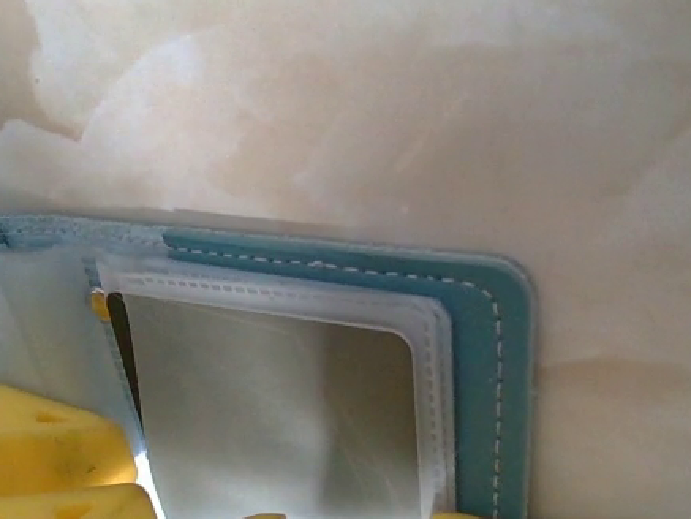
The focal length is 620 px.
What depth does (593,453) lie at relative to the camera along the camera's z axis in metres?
0.078

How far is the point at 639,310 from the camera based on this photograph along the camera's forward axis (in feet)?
0.226

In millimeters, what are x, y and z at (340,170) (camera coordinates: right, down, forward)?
(-1, -11, 82)

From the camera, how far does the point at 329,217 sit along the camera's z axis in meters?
0.086

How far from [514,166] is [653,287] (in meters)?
0.020

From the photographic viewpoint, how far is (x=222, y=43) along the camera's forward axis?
0.277ft

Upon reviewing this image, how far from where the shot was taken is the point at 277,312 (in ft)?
0.294

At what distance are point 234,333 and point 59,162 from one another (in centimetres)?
4.7

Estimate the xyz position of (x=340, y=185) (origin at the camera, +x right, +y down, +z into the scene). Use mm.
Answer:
(-1, -10, 83)

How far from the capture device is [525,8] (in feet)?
0.210

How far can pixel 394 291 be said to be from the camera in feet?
0.265

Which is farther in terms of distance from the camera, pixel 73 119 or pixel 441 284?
pixel 73 119

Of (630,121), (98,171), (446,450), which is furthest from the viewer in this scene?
(98,171)

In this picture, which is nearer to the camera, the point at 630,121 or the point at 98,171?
the point at 630,121

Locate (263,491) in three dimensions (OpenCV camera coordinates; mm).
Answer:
(-14, 40, 105)

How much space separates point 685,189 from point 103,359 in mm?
99

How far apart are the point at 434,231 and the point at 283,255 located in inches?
0.90

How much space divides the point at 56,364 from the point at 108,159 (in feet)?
0.134

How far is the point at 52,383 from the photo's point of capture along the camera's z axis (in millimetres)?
118

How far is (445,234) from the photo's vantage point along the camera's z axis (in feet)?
0.256

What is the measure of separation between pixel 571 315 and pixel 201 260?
5.5 cm

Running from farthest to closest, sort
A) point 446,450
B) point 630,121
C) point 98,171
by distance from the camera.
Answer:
point 98,171
point 446,450
point 630,121
